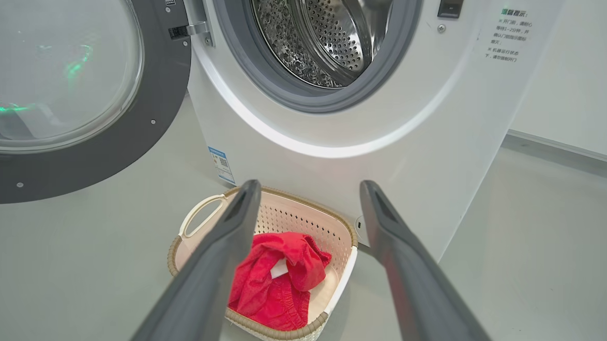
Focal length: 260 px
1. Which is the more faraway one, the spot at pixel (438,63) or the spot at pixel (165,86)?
Farther: the spot at pixel (165,86)
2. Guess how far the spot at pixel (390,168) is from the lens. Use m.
Approximately 0.383 meters.
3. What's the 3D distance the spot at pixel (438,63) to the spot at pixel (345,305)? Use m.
They're about 0.417 meters apart.
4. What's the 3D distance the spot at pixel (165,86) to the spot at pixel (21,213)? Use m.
They're about 0.667 meters apart.
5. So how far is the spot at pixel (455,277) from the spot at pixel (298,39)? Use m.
They're about 0.677 meters apart.
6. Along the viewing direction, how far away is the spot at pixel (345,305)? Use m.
Roughly 0.469 meters.
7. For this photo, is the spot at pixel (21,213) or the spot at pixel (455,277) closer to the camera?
The spot at pixel (455,277) is the nearer one.
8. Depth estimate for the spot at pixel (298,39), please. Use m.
Approximately 0.687 meters.
